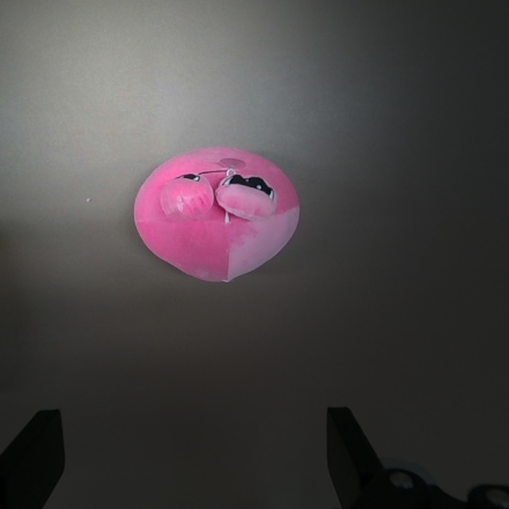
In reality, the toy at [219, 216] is 16 cm wide.
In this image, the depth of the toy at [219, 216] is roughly 43 cm.
